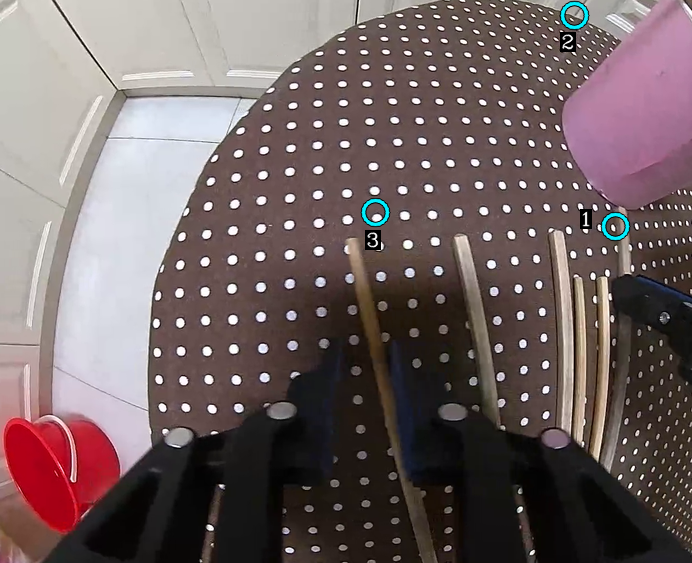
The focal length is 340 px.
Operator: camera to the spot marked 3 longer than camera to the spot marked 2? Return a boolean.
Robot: False
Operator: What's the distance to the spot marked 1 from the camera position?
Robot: Around 13.2 cm
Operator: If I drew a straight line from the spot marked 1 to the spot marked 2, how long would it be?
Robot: Around 54.2 cm
